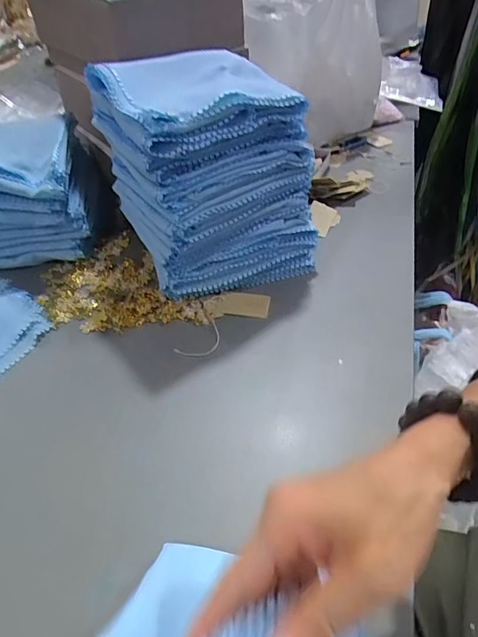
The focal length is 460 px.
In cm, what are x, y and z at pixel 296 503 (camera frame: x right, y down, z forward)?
(2.9, 9.4, 23.3)

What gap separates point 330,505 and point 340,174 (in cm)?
66.7

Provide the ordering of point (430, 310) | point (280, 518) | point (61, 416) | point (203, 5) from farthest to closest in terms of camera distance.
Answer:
point (430, 310) > point (203, 5) > point (61, 416) > point (280, 518)

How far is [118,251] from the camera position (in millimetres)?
671

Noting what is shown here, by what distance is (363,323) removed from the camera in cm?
55.1

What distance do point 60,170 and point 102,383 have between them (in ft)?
0.919

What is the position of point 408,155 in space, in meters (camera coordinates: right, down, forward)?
(0.304, -0.293, 0.826)

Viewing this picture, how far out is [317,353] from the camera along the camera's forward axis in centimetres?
51.2

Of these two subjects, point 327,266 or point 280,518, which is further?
point 327,266

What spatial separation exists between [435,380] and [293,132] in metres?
0.707

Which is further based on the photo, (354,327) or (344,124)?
(344,124)

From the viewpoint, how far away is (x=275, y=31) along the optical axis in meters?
0.658

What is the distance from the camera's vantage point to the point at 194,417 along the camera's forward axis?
1.714 feet

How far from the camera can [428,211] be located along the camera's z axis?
123.3 centimetres

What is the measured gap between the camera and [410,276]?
1.983 feet

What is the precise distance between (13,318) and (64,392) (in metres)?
0.130

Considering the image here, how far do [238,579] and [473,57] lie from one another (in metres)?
1.297

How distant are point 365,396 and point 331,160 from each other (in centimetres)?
48.7

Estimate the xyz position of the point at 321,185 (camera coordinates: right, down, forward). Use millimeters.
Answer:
(129, -208, 718)

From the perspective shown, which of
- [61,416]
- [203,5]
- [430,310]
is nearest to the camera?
[61,416]

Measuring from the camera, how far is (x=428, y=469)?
24.2 centimetres

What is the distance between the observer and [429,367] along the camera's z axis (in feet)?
3.327

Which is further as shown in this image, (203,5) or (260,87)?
(203,5)
